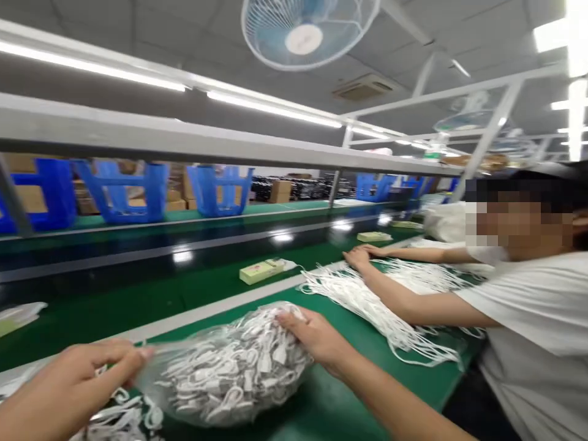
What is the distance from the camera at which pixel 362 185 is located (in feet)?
9.546

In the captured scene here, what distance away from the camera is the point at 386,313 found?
489 millimetres

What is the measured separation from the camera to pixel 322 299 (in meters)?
0.543

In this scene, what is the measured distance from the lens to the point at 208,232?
1326 millimetres

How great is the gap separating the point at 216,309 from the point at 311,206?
151.1 cm

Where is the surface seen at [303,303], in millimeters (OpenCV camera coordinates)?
(22, 293, 525)

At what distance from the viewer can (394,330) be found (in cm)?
45.5

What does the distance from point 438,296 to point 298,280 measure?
0.328 metres

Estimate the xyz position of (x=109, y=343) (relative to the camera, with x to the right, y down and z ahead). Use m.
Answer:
(-0.191, 0.171, 0.168)

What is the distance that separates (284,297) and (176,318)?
0.272m

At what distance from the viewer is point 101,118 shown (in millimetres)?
209

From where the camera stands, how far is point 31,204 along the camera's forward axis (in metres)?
0.670

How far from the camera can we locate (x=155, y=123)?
9.46 inches

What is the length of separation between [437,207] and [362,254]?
621 mm

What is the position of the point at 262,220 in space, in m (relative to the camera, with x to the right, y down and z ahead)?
(-0.254, 0.001, 1.502)

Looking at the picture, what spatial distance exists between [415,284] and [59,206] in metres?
1.577

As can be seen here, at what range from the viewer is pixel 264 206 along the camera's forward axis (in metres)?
1.554

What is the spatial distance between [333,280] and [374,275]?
11.9cm
